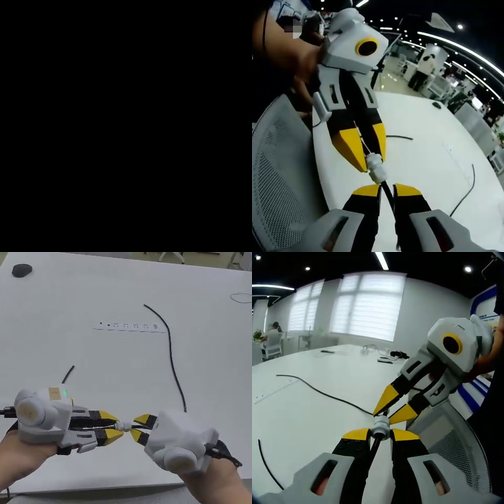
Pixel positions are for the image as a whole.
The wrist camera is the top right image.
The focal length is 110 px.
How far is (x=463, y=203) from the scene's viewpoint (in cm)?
27.4

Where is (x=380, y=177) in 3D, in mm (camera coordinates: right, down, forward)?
(2, 53, 106)

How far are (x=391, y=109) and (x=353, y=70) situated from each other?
1.465ft

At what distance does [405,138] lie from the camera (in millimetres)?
449

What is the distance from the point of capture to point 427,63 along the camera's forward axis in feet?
8.73

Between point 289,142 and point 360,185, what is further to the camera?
point 360,185

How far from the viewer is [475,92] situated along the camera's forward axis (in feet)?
7.22

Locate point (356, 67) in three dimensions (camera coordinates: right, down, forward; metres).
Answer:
(-0.029, -0.078, 0.132)

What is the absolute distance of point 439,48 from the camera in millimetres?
3786

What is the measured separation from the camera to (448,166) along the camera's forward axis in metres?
0.41

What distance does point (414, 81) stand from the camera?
320.2cm

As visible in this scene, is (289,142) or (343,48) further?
(289,142)

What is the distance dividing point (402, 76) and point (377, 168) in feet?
14.31

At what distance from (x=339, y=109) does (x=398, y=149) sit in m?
0.32

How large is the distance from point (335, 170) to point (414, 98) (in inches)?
29.97

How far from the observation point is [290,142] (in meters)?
0.21

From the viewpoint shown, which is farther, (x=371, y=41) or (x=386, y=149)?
(x=386, y=149)
